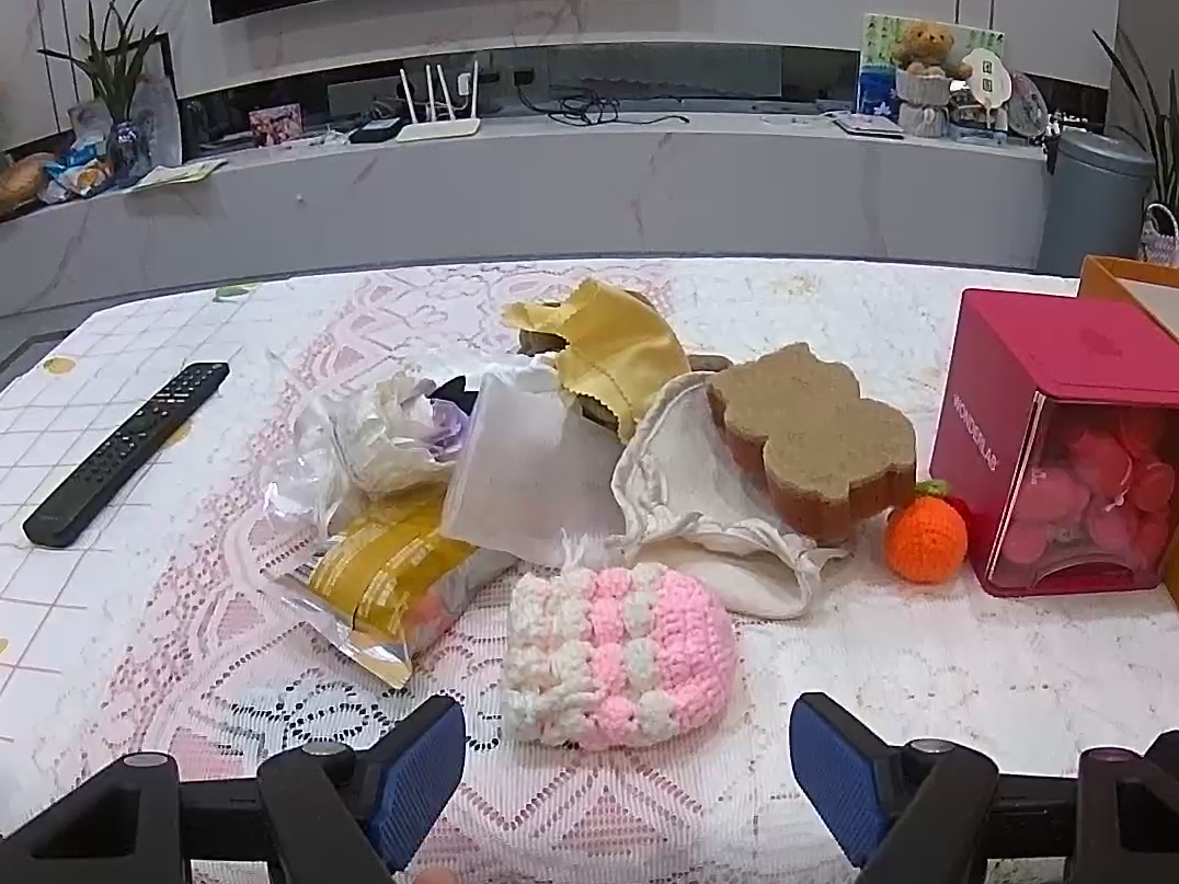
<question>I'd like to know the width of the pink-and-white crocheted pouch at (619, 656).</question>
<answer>Something like 9.1 cm.</answer>
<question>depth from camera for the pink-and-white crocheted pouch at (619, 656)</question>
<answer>I'd estimate 31.5 cm.</answer>
